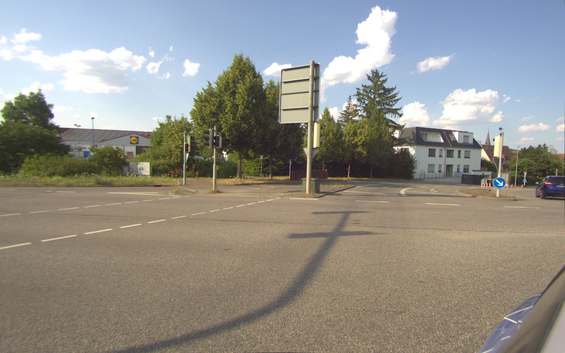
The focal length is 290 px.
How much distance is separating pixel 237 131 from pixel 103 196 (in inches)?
430

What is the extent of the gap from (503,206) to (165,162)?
25.0 m

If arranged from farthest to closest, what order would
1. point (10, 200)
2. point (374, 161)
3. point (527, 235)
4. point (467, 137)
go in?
point (467, 137), point (374, 161), point (10, 200), point (527, 235)

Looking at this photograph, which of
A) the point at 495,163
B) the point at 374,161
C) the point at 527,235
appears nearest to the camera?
the point at 527,235

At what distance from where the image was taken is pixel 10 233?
584 centimetres

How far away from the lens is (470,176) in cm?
5685

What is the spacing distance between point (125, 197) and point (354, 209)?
29.9 feet

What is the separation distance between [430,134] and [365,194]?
167 feet

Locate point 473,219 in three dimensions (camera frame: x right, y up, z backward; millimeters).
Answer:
(5694, -1306, -8556)

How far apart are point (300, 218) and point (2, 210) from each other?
8.60 metres

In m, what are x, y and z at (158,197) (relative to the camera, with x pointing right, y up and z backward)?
(-5.10, -1.00, -12.37)

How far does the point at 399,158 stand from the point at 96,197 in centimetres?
4340

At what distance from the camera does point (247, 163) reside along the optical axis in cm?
4087

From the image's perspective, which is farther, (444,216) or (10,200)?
(10,200)

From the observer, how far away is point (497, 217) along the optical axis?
8.90m

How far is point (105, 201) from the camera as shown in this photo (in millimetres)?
10649

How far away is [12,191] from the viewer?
13.3 meters

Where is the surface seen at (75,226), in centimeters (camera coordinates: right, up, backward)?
(-461, -117, -661)

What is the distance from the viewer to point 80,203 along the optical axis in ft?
33.4

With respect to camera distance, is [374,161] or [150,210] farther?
[374,161]

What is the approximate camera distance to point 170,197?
12.5 m

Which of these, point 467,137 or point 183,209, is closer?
point 183,209

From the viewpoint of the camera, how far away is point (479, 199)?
14.3 meters
